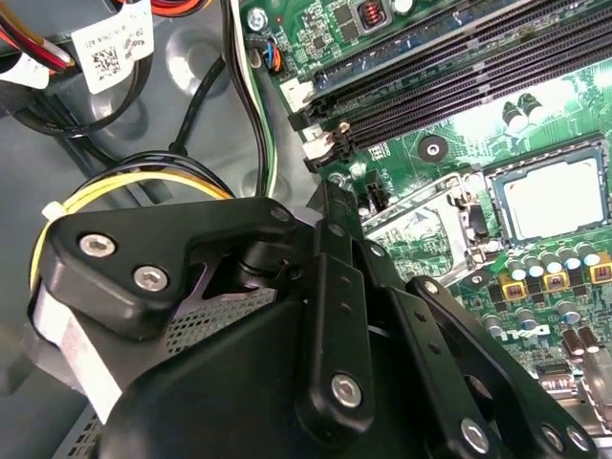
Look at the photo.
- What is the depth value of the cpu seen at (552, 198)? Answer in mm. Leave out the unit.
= 153
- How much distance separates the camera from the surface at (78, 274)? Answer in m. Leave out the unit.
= 0.068
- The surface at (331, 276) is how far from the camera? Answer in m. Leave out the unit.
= 0.095
